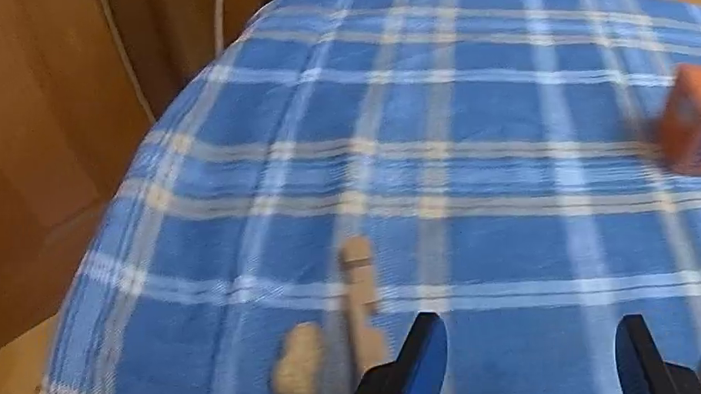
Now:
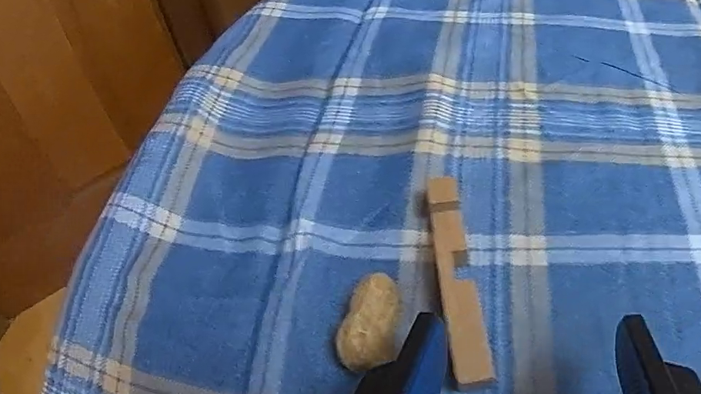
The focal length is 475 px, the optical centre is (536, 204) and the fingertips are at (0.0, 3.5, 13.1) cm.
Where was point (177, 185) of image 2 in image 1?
[140, 244]
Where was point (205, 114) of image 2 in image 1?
[161, 179]
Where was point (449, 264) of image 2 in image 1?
[363, 314]
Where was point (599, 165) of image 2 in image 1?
[499, 218]
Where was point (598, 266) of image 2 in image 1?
[493, 311]
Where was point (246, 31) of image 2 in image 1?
[196, 95]
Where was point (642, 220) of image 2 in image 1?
[536, 267]
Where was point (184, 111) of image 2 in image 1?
[143, 177]
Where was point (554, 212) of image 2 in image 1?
[457, 263]
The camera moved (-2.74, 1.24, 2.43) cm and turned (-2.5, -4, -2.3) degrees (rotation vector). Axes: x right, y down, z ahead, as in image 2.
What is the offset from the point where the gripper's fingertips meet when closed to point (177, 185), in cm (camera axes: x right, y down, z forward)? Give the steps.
Same point in image 1: (140, 244)
Lens distortion: too large to triangulate
Estimated depth ≈ 15.7 cm
Right of the camera ≈ -15.1 cm
Down from the camera ≈ -0.8 cm
From the fingertips = (right, down, depth) - fingertips = (-15.1, -0.8, 15.7) - (0.0, 3.5, 13.1) = (-15.1, -4.3, 2.6) cm
Between the fingers? no
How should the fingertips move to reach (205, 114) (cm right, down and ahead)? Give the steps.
Same point in image 1: (161, 179)
Lens distortion: too large to triangulate
Estimated depth ≈ 17.6 cm
Right of the camera ≈ -15.2 cm
Down from the camera ≈ -4.2 cm
From the fingertips = (right, down, depth) - fingertips = (-15.2, -4.2, 17.6) - (0.0, 3.5, 13.1) = (-15.2, -7.7, 4.5) cm
Between the fingers? no
